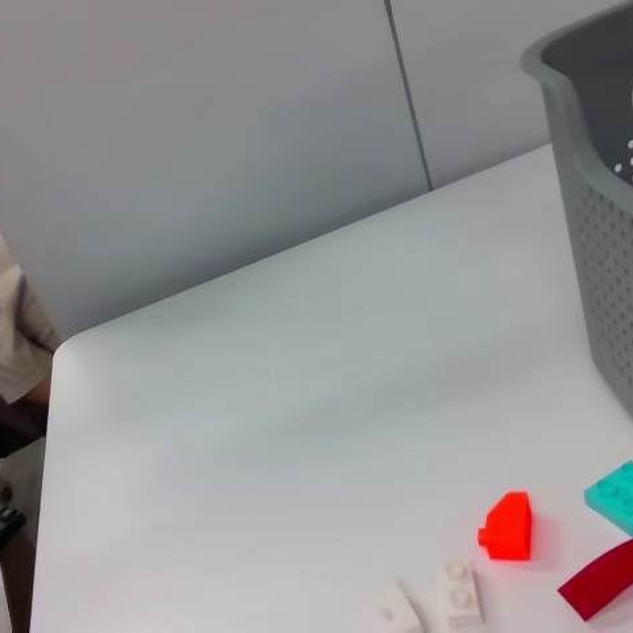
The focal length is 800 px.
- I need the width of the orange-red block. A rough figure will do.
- 2 cm
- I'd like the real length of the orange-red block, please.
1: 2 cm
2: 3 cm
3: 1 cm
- 2
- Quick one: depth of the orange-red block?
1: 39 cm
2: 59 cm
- 1
